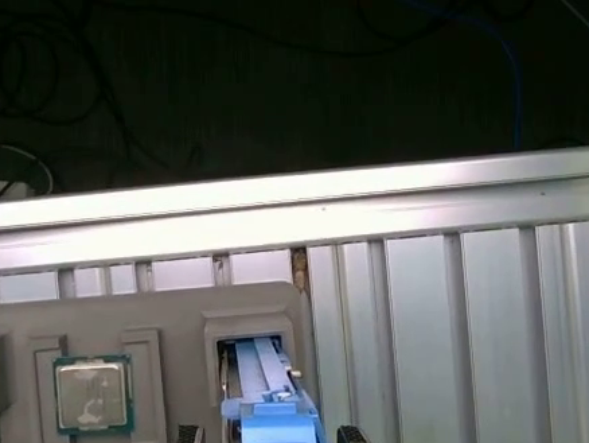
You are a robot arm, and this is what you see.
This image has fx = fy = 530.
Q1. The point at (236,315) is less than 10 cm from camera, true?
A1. No

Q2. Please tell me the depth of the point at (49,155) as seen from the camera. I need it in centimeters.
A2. The depth is 105.6 cm.

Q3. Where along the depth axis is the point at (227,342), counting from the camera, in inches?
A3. 9.1 in from the camera.

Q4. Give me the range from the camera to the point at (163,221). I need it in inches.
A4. The point at (163,221) sits about 10.5 in away.

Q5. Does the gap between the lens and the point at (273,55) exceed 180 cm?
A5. No

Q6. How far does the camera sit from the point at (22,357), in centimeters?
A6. I'd say 24.7 cm.

